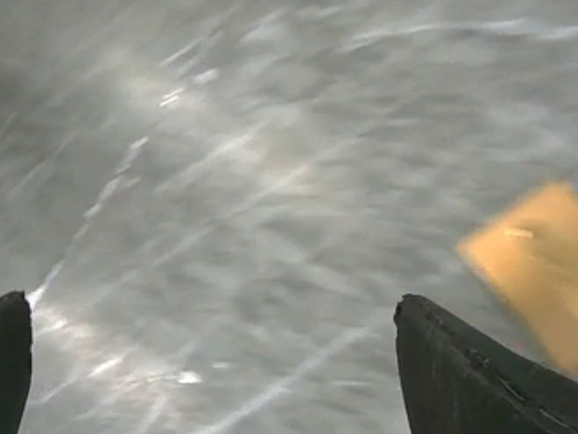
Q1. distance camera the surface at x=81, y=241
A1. Approx. 33 centimeters

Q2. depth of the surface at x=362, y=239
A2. Approx. 31 centimeters

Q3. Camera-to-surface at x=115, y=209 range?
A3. Approx. 33 centimeters

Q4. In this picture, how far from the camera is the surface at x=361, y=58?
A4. Approx. 33 centimeters

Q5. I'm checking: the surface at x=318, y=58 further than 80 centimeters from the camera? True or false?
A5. False

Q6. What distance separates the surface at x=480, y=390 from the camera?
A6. Approx. 10 centimeters

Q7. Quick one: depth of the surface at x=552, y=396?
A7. Approx. 9 centimeters

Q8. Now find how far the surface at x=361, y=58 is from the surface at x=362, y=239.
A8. Approx. 8 centimeters

